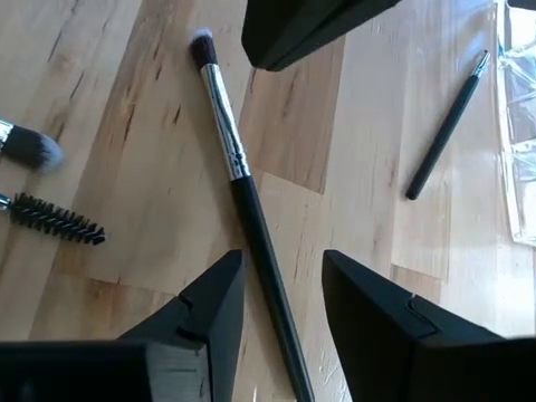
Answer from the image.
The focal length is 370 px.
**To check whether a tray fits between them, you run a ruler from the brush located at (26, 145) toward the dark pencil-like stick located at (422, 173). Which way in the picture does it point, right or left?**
right

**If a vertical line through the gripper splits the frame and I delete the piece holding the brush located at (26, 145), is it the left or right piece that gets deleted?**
left

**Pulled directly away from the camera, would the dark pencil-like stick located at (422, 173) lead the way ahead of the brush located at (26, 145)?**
yes

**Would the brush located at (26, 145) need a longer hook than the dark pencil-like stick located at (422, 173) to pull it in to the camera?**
no

